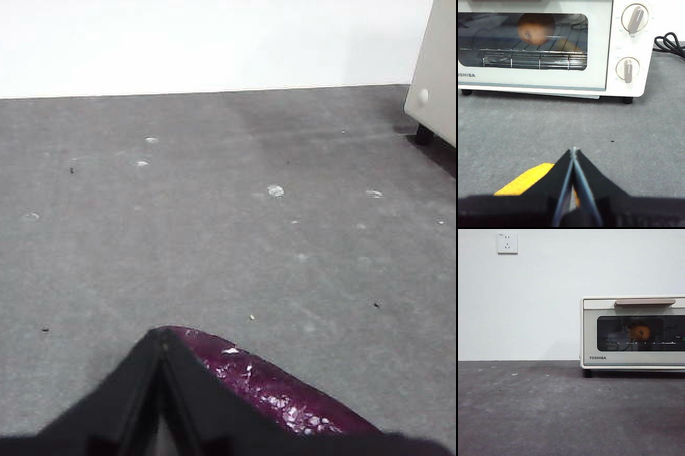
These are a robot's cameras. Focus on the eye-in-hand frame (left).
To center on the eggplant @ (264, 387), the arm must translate right.
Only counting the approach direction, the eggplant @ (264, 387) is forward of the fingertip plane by 2.8 inches.
